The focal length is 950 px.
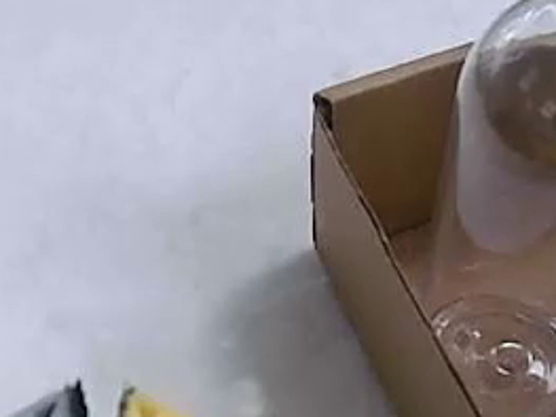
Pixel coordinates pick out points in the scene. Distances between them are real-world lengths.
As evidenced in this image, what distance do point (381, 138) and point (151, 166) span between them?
75mm

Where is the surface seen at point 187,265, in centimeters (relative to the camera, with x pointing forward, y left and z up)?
(24.4, 2.3, -1.5)

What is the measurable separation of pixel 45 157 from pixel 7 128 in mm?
19

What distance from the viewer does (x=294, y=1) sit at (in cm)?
31.3

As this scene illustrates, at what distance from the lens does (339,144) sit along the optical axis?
0.712 ft

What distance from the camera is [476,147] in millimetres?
162

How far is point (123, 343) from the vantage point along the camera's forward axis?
0.228 meters

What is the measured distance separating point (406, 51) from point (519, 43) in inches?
5.62

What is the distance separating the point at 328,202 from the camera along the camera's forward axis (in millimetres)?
220

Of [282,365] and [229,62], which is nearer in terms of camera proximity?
[282,365]

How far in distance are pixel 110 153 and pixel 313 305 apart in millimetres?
77

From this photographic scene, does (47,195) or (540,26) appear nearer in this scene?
(540,26)

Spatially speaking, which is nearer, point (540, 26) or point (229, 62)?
point (540, 26)

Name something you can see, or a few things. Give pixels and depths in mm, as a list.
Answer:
- cardboard box (394, 161): 227 mm

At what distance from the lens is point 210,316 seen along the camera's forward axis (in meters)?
0.233

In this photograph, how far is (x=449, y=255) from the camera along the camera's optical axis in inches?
9.48

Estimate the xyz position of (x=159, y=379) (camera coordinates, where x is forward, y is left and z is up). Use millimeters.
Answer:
(221, 28, -40)

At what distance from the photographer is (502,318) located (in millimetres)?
229
